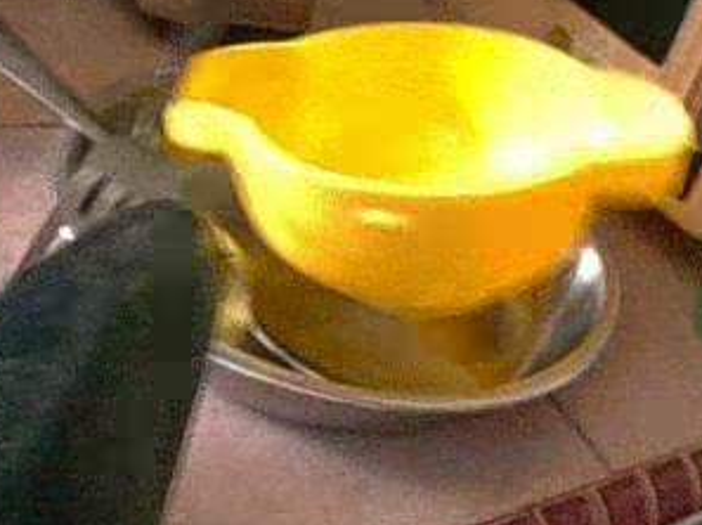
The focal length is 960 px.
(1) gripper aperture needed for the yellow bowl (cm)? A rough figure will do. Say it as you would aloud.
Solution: eleven centimetres
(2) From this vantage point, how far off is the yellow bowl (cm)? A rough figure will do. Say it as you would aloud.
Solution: twenty-eight centimetres
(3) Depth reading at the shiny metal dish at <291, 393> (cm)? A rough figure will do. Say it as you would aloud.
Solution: twenty-two centimetres
